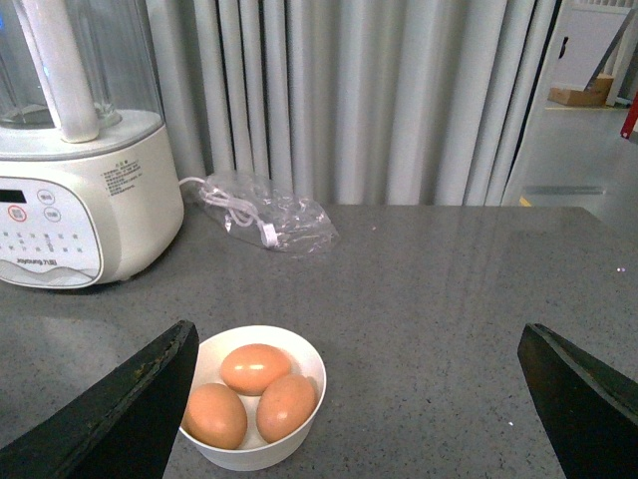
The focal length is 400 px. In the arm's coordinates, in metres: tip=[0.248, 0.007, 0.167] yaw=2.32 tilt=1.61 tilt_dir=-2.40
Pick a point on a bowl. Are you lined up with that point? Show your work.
Bowl: pixel (255, 454)
Going straight down, the gripper lands: below the image
Gap right in the image ≈ -0.055 m
Gap up in the image ≈ 0.086 m
Image right, in the arm's axes = (cos(yaw), sin(yaw)) = (cos(2.32), sin(2.32)) = (-0.681, 0.732)
Image up, in the arm's axes = (-sin(yaw), cos(yaw)) = (-0.732, -0.681)
Move = gap right × image right + gap up × image up = -0.055 × (-0.681, 0.732) + 0.086 × (-0.732, -0.681) = (-0.025, -0.099) m
Goal = tip + move = (0.248, 0.007) + (-0.025, -0.099) = (0.223, -0.092) m
Length of the move = √((-0.025)² + (-0.099)²) = 0.102 m
Lined up (within 0.02 m)? 0.102 ≥ 0.02, so no
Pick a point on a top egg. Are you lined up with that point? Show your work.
Top egg: pixel (253, 364)
Going straight down, the gripper lands: below the image
Gap right in the image ≈ -0.067 m
Gap up in the image ≈ 0.162 m
Image right, in the arm's axes = (cos(yaw), sin(yaw)) = (cos(2.32), sin(2.32)) = (-0.681, 0.732)
Image up, in the arm's axes = (-sin(yaw), cos(yaw)) = (-0.732, -0.681)
Move = gap right × image right + gap up × image up = -0.067 × (-0.681, 0.732) + 0.162 × (-0.732, -0.681) = (-0.073, -0.159) m
Goal = tip + move = (0.248, 0.007) + (-0.073, -0.159) = (0.175, -0.152) m
Length of the move = √((-0.073)² + (-0.159)²) = 0.175 m
Lined up (within 0.02 m)? 0.175 ≥ 0.02, so no
